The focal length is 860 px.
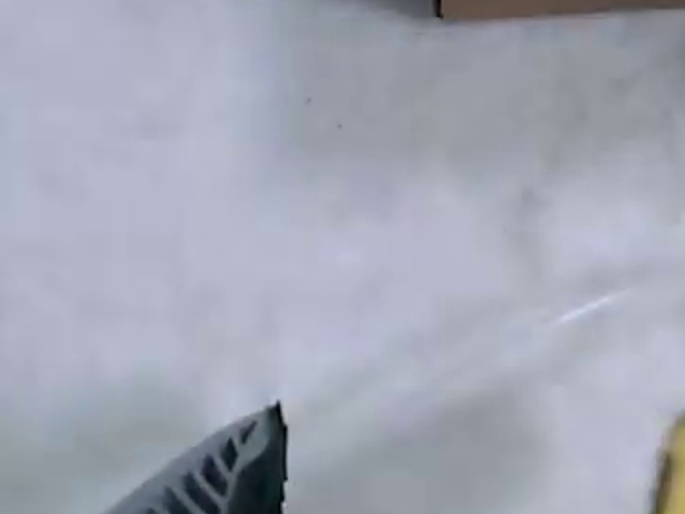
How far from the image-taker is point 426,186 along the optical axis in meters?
0.156

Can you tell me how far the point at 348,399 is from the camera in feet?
0.484

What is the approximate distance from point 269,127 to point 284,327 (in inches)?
1.50

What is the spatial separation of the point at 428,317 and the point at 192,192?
0.050 meters

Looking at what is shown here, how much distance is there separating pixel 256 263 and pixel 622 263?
0.210 ft

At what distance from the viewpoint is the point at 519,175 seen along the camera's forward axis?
6.06 inches

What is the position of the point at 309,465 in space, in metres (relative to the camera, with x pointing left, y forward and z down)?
(0.005, 0.146, 0.035)

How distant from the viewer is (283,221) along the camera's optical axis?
157mm

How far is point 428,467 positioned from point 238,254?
5.0 cm

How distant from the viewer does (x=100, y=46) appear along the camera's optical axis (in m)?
0.171

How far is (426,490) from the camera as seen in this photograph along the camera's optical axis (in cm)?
14.2

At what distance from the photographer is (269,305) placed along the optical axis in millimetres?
154

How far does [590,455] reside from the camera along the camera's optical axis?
141 millimetres

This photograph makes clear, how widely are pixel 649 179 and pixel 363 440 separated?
67mm

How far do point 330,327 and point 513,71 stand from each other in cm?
5.8

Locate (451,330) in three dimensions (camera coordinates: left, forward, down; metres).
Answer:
(-0.019, 0.148, 0.013)

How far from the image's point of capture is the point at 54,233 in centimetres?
16.2

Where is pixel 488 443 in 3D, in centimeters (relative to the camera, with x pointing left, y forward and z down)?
(-2.4, 14.3, 3.1)
